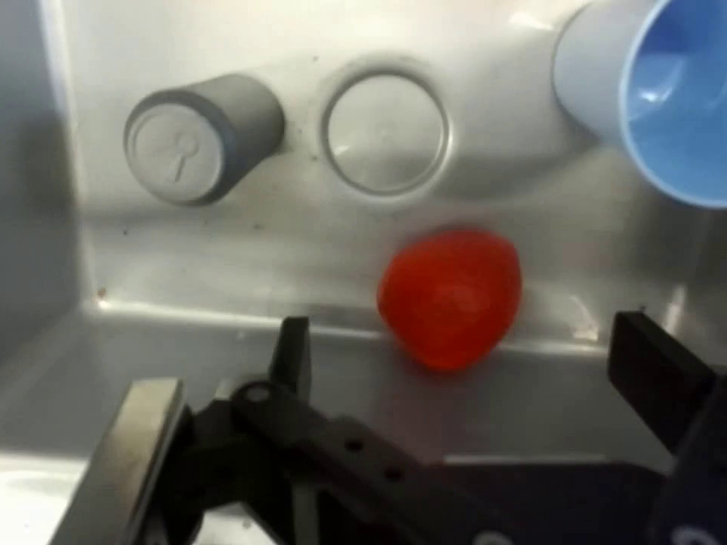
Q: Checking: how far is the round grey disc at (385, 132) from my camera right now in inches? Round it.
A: Somewhere near 7 inches.
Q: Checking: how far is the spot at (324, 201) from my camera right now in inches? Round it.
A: Somewhere near 8 inches.
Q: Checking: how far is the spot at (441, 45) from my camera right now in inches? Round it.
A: Somewhere near 7 inches.
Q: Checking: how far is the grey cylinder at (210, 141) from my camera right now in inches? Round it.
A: Somewhere near 5 inches.
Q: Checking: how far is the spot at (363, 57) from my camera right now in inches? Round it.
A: Somewhere near 7 inches.
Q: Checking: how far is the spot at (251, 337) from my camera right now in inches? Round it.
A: Somewhere near 8 inches.
